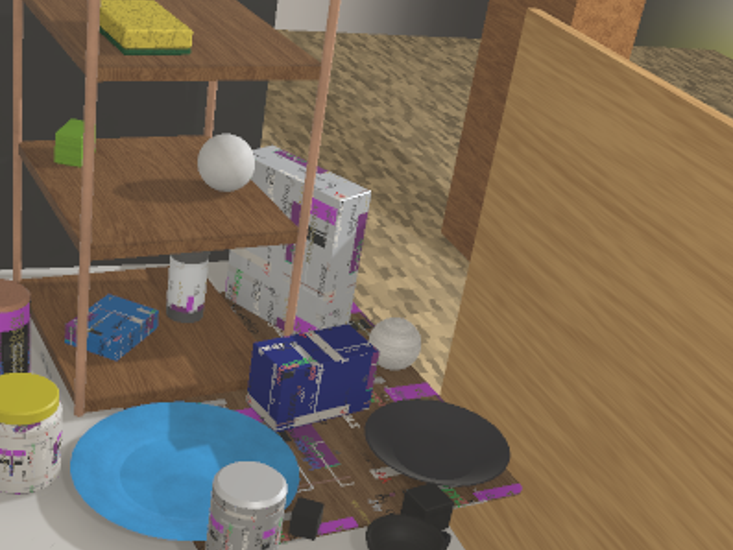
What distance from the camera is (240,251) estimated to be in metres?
1.477

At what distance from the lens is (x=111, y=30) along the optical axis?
112.4 centimetres

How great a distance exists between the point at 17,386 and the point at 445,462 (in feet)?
1.546

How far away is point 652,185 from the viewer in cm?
138.5

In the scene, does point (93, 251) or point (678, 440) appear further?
point (678, 440)

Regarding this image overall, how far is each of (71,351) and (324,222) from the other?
0.338m

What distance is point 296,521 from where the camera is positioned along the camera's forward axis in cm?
109.8

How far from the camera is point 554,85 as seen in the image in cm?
157.3

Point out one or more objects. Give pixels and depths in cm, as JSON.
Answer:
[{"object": "jar", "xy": [19, 432], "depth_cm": 106.0}, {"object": "block", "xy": [305, 519], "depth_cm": 109.4}, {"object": "ball", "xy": [226, 163], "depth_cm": 128.4}, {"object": "plate", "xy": [436, 442], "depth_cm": 128.5}]

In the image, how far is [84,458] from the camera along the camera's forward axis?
44.79 inches

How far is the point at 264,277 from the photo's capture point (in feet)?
4.792

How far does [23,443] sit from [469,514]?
953 mm

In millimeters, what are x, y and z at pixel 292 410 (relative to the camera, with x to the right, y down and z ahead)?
(-83, 153, 1256)

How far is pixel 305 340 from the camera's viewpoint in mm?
1289

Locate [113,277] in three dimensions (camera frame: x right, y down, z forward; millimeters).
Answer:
(-337, 4, 1492)

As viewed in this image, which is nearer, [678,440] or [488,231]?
[678,440]

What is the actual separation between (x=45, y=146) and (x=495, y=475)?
26.17 inches
